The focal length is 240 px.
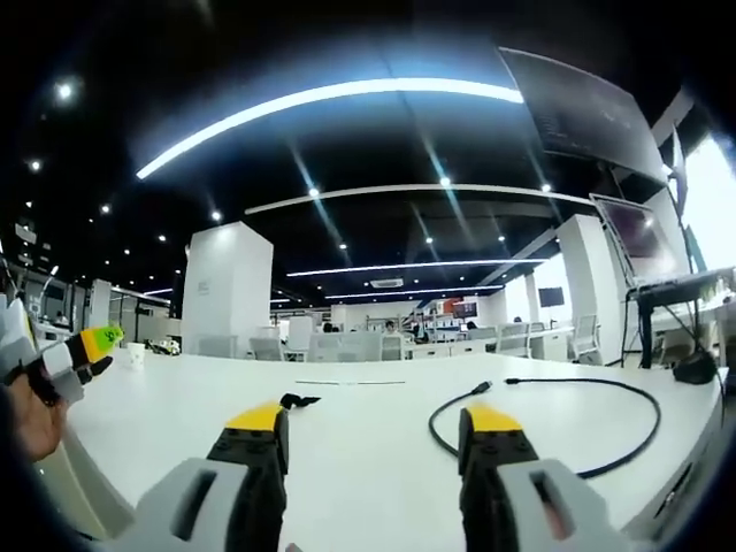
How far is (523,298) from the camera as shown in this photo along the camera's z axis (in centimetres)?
532.5

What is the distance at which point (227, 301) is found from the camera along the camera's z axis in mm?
2770

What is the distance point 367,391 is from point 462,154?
3.05 m

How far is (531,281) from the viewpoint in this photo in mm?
5423

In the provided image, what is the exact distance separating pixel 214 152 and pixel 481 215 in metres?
4.27

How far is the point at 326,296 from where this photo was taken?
564.8 cm

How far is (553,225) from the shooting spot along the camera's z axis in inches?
152.70

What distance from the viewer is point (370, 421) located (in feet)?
1.01

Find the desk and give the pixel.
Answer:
(357, 460)

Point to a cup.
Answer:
[137,354]

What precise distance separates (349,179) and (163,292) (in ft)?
18.70

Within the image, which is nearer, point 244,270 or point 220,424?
point 220,424

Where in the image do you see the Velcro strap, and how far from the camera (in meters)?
(298, 400), 0.363 meters

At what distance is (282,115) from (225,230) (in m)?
1.86

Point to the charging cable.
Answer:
(658, 416)

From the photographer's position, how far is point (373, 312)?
557.3 centimetres

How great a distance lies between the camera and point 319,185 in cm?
312.2

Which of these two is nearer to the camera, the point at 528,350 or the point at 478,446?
the point at 478,446

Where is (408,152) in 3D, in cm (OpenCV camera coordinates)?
(45.8, -171.5, 256.6)

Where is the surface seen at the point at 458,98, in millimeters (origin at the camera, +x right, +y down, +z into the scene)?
(868, -1947, 1714)

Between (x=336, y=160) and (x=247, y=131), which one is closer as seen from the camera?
(x=247, y=131)
